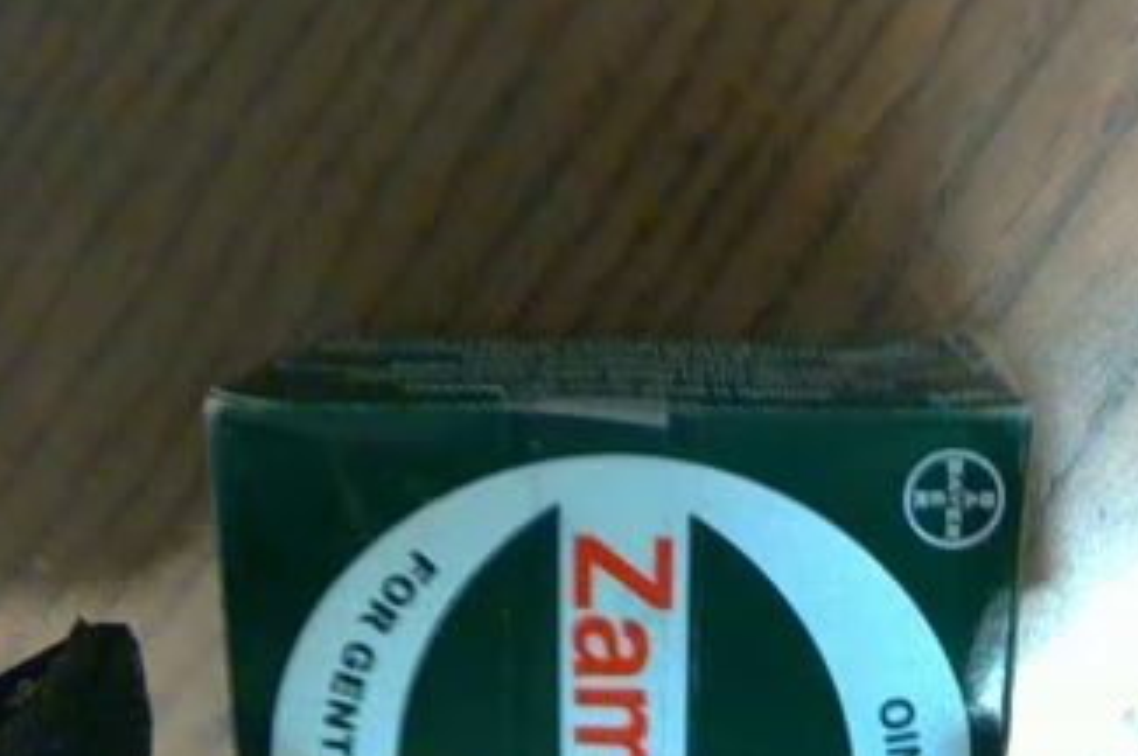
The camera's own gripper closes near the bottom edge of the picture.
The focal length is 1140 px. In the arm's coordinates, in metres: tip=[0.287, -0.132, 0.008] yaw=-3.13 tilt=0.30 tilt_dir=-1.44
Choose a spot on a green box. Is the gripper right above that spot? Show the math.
Green box: at (625, 561)
Spot straight below the gripper: (645, 726)
Offset right in the image ≈ -0.001 m
Offset up in the image ≈ 0.016 m
Image right, in the arm's axes = (cos(yaw), sin(yaw)) = (cos(-3.13), sin(-3.13)) = (-1.000, -0.012)
Image up, in the arm's axes = (-sin(yaw), cos(yaw)) = (0.012, -1.000)
Move = offset right × image right + offset up × image up = -0.001 × (-1.000, -0.012) + 0.016 × (0.012, -1.000) = (0.001, -0.016) m
Goal = tip + move = (0.287, -0.132) + (0.001, -0.016) = (0.288, -0.148) m
Distance to move = √(0.001² + (-0.016)²) = 0.016 m
Lined up (within 0.02 m)? 0.016 < 0.02, so yes
